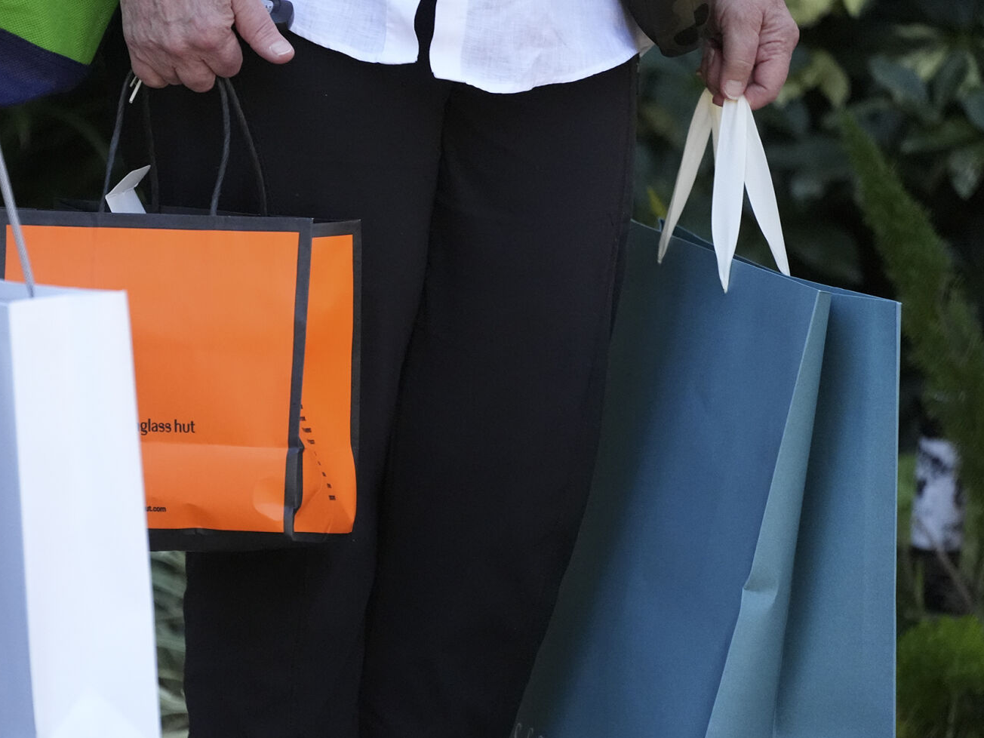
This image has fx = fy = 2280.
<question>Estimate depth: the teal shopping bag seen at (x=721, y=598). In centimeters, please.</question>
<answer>I'd estimate 150.1 centimeters.</answer>
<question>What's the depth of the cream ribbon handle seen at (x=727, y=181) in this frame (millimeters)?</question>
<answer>Depth: 1510 millimeters.</answer>
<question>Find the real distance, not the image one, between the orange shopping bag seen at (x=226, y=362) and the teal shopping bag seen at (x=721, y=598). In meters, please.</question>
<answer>0.380 meters</answer>
